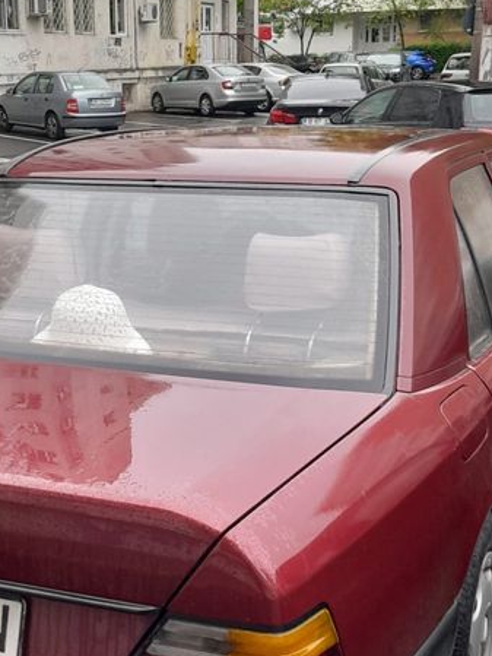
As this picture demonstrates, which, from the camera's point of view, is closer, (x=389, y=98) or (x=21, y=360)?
(x=21, y=360)

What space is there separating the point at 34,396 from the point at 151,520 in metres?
0.68

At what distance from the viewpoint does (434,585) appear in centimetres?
259

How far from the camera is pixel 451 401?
286 cm

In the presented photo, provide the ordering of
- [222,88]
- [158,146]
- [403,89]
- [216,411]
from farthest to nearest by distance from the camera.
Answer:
[222,88] > [403,89] > [158,146] > [216,411]

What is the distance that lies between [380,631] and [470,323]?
3.87 ft

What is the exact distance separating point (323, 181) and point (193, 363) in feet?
2.29

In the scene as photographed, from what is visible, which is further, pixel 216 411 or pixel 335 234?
pixel 335 234

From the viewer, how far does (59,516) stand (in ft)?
6.96

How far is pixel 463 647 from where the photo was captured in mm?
2874

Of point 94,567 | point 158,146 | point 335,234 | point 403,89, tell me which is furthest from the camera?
point 403,89

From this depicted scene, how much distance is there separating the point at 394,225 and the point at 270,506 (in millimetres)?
1138

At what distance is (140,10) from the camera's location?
36353mm

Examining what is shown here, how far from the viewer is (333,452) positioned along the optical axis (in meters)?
2.40

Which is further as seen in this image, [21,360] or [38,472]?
[21,360]

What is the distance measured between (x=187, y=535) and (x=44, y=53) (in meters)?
31.1

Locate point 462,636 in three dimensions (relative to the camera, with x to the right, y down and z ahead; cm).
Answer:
(53, 75, 286)

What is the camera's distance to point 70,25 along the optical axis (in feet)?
108

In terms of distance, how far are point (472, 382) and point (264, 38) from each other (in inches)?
1819

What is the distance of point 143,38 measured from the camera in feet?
121

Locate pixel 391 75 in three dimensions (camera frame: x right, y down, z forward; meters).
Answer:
(5.41, -9.39, 45.63)

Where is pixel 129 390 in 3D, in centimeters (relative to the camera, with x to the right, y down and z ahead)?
(-27, 14, 269)

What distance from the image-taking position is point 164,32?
3830 centimetres
